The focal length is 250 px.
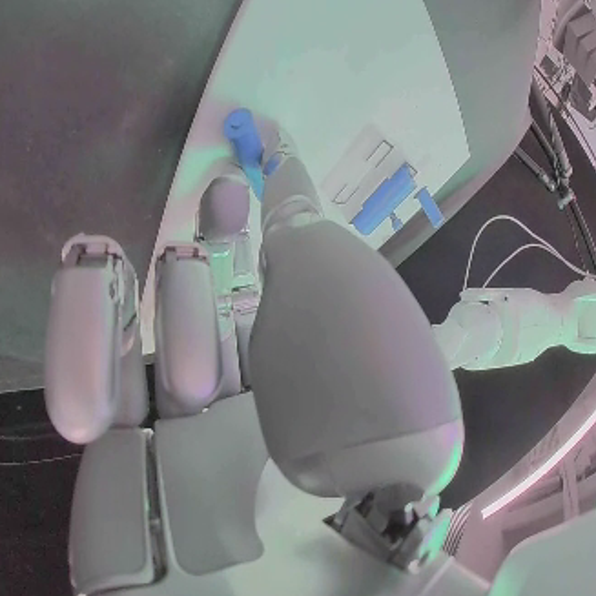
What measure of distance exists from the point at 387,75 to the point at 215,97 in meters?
0.102

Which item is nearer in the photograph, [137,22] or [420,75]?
[137,22]

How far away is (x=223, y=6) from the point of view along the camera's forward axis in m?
0.057

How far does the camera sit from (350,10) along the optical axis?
74 mm

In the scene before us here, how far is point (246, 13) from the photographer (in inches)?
2.37

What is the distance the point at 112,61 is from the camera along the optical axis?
51 millimetres

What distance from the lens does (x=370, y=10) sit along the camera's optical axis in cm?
7.7

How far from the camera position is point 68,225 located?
0.297ft

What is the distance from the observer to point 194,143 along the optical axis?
0.314 feet

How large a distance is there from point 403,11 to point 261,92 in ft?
0.275

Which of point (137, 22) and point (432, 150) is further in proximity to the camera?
point (432, 150)

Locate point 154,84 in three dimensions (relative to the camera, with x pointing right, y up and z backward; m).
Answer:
(-0.055, 0.063, -0.068)

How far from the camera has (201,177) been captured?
4.52 inches

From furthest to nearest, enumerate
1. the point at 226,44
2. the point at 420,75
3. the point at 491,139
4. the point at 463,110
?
the point at 491,139 → the point at 463,110 → the point at 420,75 → the point at 226,44

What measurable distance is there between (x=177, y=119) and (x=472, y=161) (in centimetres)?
45.7

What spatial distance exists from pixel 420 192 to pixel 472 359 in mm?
240

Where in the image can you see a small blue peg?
(245, 143)

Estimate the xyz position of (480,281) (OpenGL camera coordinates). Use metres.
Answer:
(0.568, 0.018, -0.652)
